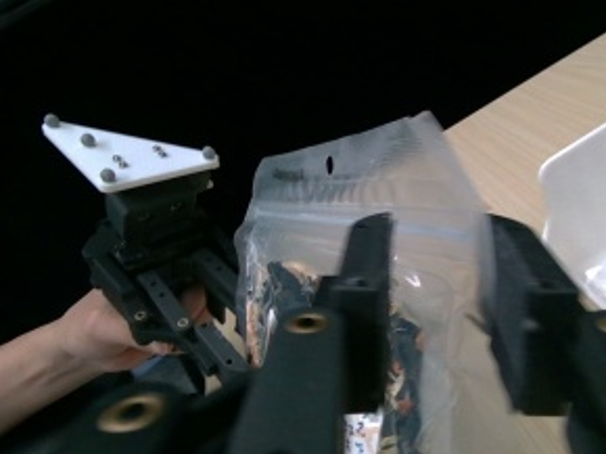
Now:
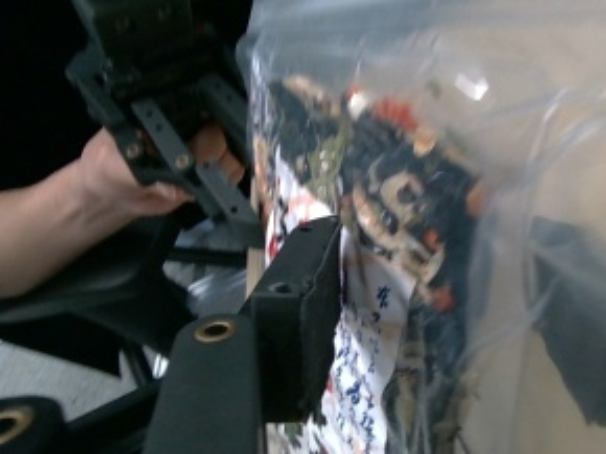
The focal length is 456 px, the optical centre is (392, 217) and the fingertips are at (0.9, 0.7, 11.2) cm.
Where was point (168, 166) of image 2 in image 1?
[169, 327]
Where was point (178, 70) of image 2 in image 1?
[177, 247]
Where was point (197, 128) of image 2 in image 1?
[181, 290]
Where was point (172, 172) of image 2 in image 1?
[172, 332]
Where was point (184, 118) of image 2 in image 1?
[175, 283]
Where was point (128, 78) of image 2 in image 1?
[138, 255]
